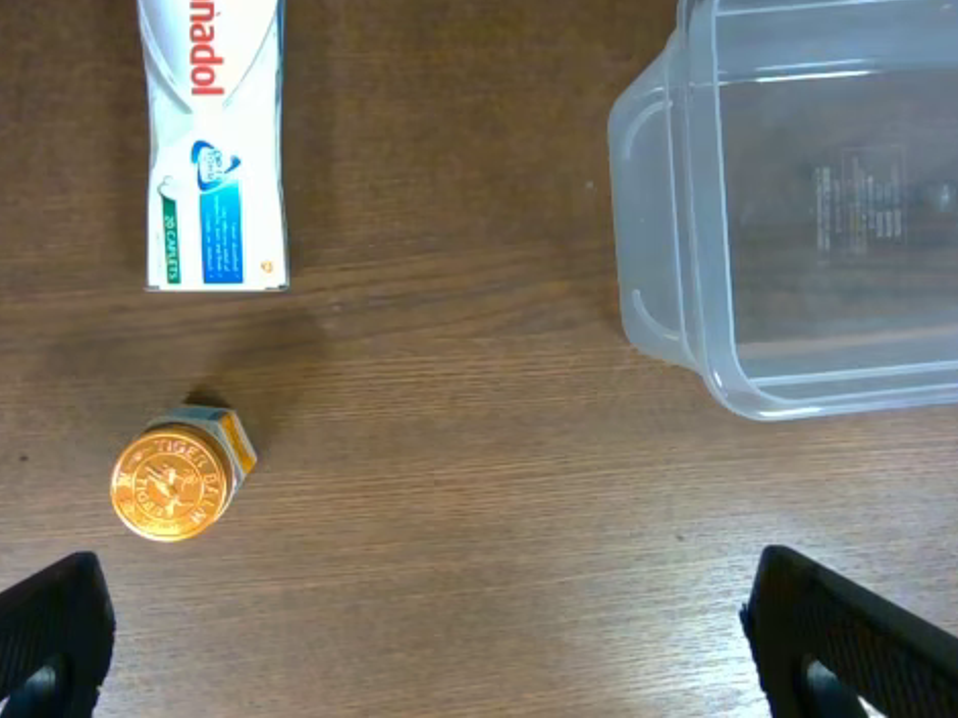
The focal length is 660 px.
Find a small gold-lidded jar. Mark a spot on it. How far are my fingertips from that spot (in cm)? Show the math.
Where the fingertips would meet: pixel (430, 586), depth ≈ 9.5 cm
Small gold-lidded jar: pixel (186, 462), depth ≈ 22.0 cm
Ahead = object depth - fingertip depth = 22.0 - 9.5 = 12.5 cm
Right of the fingertips ≈ -8.3 cm
Down from the fingertips ≈ 0.3 cm
Distance = √(ahead² + right² + down²) = √(12.5² + (-8.3)² + 0.3²) = 15.0 cm
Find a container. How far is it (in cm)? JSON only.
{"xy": [848, 123], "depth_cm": 28.5}
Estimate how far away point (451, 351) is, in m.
0.279
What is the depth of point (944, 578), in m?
0.306
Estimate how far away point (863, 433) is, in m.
0.298
